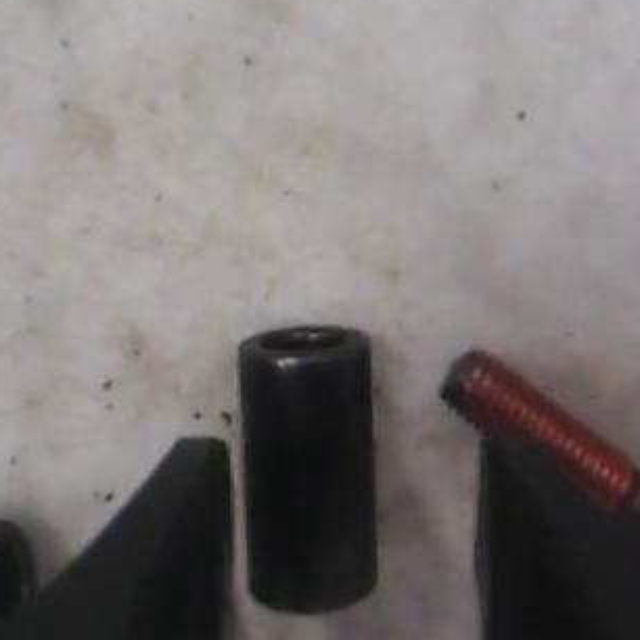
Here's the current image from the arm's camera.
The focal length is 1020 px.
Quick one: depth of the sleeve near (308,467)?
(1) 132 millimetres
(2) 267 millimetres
1
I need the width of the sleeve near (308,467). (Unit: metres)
0.017 metres
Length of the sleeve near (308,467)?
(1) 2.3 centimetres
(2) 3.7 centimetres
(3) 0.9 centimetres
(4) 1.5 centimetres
2
